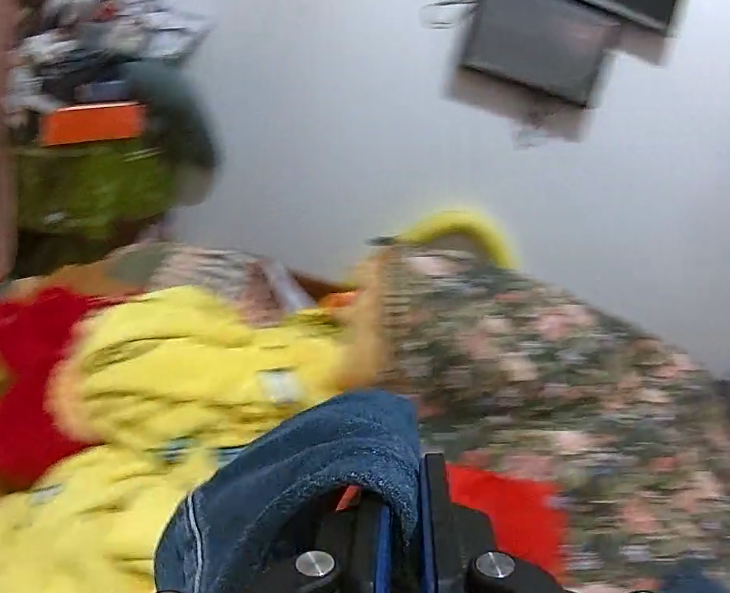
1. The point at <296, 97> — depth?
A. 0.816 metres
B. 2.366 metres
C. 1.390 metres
C
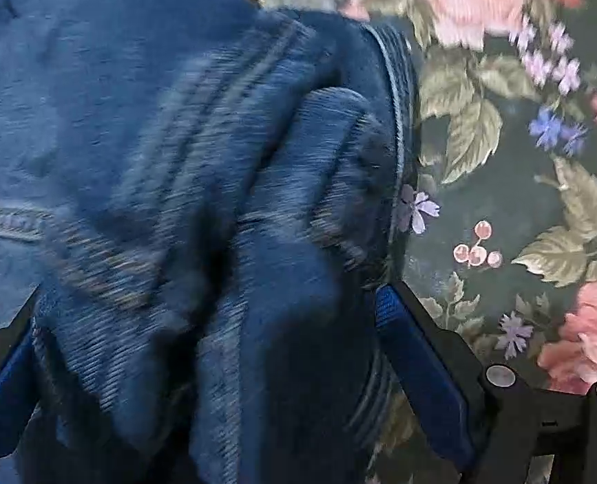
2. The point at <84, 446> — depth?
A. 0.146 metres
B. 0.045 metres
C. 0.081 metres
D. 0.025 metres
C
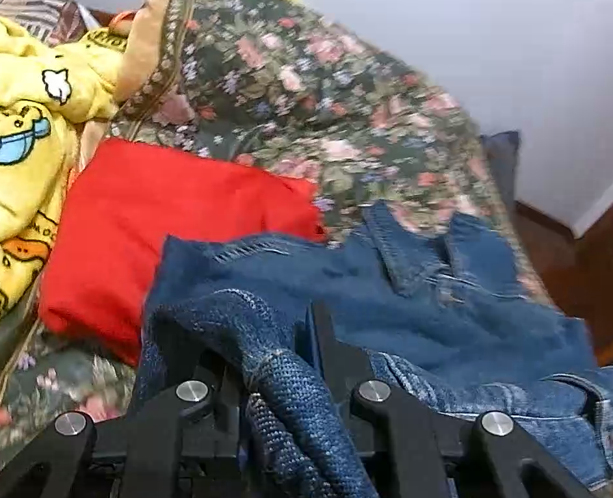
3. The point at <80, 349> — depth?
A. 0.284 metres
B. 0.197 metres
A
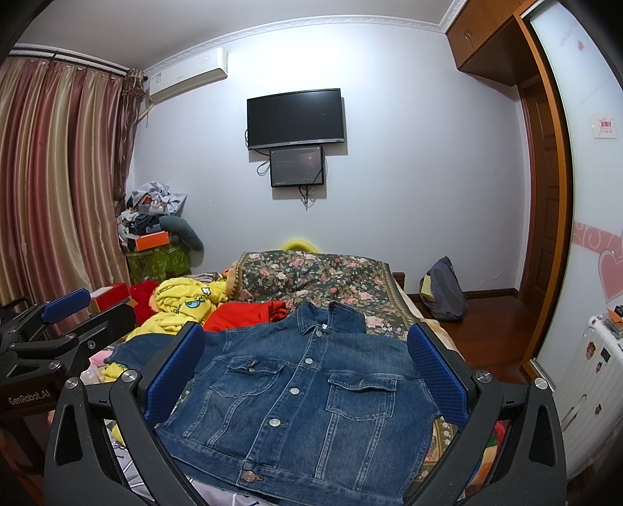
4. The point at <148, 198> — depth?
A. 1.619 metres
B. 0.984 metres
A
